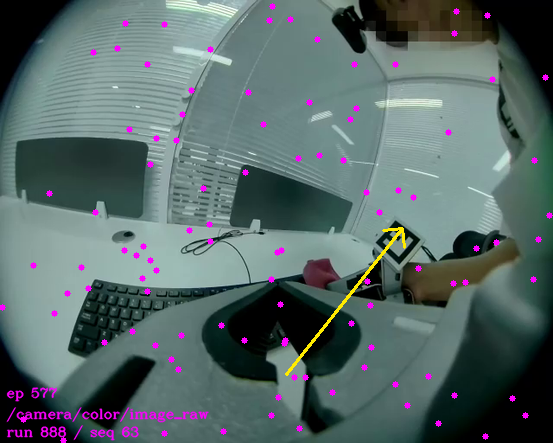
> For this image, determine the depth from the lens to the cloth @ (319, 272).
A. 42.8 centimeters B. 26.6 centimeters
B. 26.6 centimeters
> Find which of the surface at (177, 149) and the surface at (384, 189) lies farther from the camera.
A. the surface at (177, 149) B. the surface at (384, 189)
B. the surface at (384, 189)
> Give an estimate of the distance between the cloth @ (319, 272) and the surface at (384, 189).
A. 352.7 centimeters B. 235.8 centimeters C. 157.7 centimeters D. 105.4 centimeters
D. 105.4 centimeters
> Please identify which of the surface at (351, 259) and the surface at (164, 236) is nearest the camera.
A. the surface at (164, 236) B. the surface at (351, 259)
A. the surface at (164, 236)
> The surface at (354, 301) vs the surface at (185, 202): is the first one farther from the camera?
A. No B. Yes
A. No
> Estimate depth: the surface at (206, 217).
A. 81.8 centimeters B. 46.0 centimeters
B. 46.0 centimeters
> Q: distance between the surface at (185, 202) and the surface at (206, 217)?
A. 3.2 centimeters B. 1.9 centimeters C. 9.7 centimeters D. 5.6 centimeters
C. 9.7 centimeters
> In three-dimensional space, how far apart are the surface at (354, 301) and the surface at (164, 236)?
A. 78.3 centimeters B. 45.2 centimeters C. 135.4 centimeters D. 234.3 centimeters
B. 45.2 centimeters
